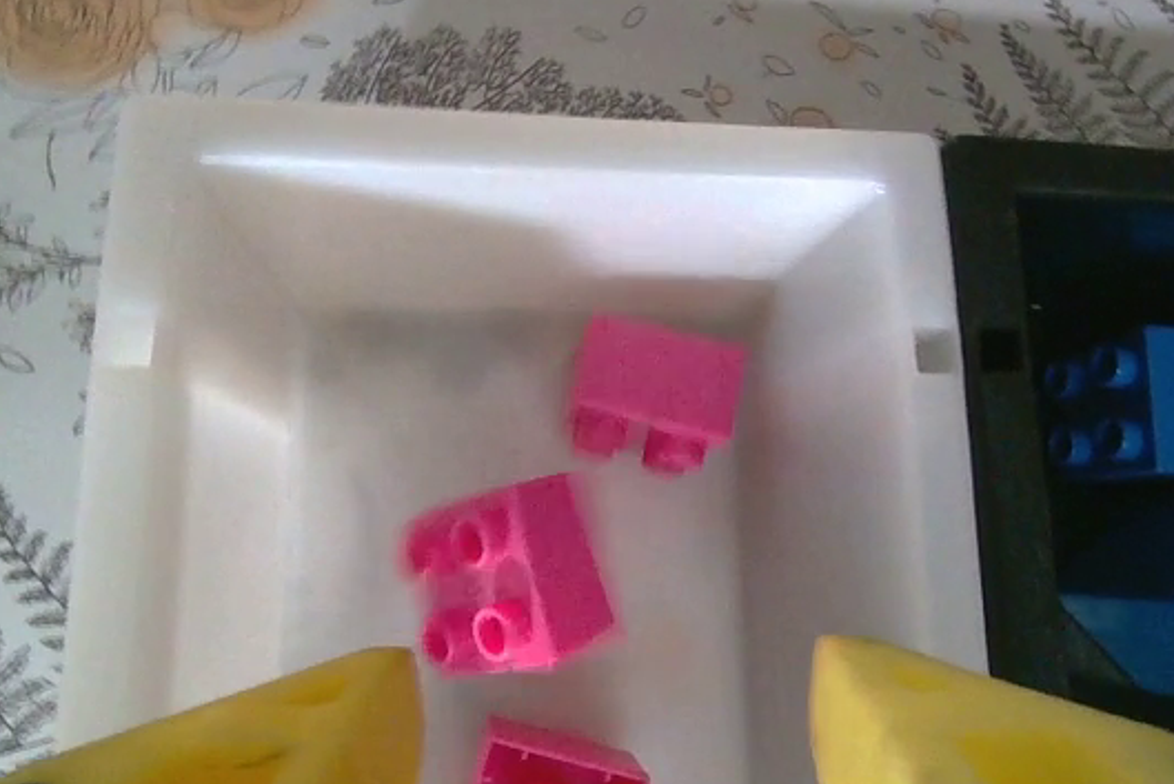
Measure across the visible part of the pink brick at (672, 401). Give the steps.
True size ≈ 3.1 cm
Opposite edges: (576, 378), (734, 416)
Size in pixels = sqrt((734 - 576)^2 + (416 - 378)^2) = 163 px
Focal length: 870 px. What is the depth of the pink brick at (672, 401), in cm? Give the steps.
Depth = focal length * true size / size in pixels = 870 * 3.1 / 163 = 16.5 cm
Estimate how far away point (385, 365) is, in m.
0.189
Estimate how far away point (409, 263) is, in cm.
16.4
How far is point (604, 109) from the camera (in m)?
0.212
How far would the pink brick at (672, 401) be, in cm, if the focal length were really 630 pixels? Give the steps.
Depth = focal length * true size / size in pixels = 630 * 3.1 / 163 = 12.0 cm
